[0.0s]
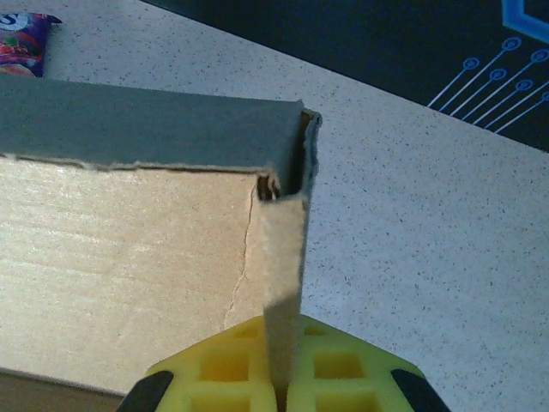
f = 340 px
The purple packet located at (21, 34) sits 44 centimeters from the gripper's fingertips.
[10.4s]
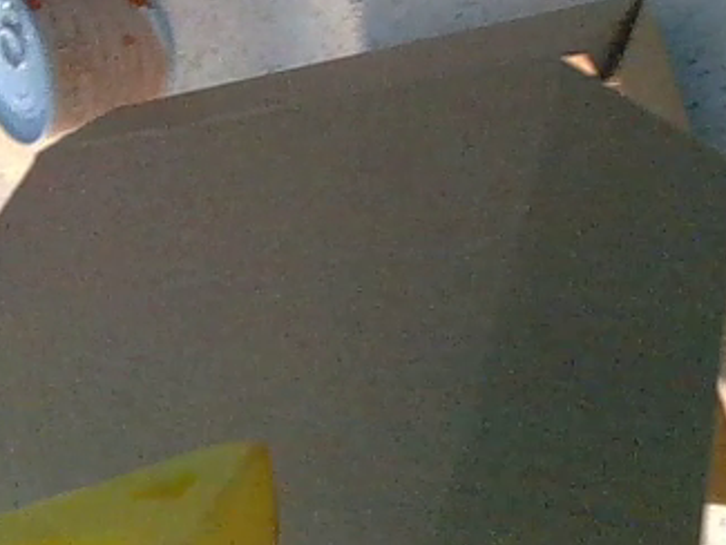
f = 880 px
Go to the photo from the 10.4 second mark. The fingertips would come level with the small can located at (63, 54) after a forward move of 29 centimeters.
